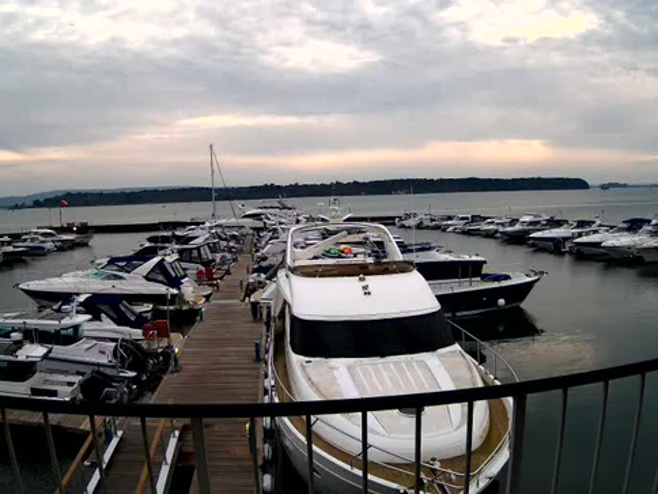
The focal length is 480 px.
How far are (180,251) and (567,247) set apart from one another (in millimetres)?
30755

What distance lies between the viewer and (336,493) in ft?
19.3

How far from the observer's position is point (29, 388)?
11705 millimetres

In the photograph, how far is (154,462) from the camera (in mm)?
7590

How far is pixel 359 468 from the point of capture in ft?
18.8

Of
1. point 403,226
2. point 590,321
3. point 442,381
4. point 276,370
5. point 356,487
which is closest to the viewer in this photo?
point 356,487

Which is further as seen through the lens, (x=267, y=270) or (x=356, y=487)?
(x=267, y=270)

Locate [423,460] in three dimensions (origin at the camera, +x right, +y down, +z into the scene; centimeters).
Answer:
(111, 249, 562)

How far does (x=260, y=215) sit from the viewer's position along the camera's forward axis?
50422mm

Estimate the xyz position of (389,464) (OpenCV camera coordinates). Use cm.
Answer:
(70, 253, 560)

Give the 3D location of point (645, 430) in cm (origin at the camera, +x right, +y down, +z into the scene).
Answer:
(714, 415, 1078)

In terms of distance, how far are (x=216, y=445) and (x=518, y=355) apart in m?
12.3

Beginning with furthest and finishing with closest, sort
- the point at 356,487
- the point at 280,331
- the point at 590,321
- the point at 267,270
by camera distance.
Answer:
the point at 267,270
the point at 590,321
the point at 280,331
the point at 356,487

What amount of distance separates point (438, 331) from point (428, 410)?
2.00m

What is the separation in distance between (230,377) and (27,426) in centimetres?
472

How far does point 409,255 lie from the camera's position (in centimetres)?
2449

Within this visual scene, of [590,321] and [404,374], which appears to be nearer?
[404,374]

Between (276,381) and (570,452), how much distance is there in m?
6.51

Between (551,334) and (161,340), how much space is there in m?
14.5

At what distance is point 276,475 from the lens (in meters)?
7.68

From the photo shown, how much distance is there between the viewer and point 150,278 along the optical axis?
21478mm

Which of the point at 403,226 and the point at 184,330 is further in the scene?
the point at 403,226

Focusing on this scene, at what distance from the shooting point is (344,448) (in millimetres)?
5997
